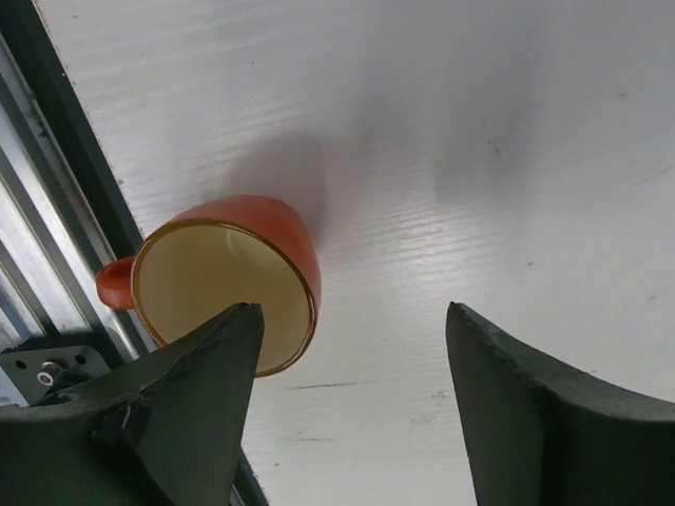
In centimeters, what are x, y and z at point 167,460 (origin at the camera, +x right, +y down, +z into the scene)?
(-2.9, 3.6, 7.9)

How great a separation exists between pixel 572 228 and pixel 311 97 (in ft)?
0.38

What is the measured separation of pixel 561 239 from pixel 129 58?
0.617 feet

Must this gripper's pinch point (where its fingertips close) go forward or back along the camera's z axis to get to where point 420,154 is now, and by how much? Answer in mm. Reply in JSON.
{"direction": "forward", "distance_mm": 31}

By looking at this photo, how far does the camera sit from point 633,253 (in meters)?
0.18

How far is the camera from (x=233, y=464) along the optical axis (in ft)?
0.39

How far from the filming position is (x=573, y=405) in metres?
0.07

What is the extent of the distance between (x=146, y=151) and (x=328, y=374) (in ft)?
0.45

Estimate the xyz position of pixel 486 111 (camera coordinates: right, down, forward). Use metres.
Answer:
(0.056, -0.053, 0.169)

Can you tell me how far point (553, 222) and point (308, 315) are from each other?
4.22 inches

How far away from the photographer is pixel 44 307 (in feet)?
0.81

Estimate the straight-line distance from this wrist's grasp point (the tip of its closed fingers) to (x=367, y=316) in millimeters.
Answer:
71

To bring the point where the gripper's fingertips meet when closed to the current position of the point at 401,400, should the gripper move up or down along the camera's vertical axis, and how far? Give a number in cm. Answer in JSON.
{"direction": "down", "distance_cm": 5.8}

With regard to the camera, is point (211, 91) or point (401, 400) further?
point (401, 400)

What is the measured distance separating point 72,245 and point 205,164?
87 mm

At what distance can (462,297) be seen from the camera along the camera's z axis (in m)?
0.21

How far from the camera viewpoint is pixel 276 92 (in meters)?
0.18

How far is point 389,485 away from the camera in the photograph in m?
0.27

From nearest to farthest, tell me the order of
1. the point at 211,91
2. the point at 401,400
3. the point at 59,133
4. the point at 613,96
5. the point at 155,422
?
1. the point at 155,422
2. the point at 613,96
3. the point at 211,91
4. the point at 59,133
5. the point at 401,400

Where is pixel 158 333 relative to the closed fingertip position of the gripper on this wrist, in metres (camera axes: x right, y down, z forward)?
(-0.068, 0.009, 0.017)

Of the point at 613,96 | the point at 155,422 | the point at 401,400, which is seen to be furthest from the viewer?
the point at 401,400

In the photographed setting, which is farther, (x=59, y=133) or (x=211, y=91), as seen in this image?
(x=59, y=133)

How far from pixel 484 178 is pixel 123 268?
0.466 ft

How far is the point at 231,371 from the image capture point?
0.12 meters

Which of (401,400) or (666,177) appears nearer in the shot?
(666,177)

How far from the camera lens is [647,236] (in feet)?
0.59

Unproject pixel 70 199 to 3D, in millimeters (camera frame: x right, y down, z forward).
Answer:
(-125, -25, 217)
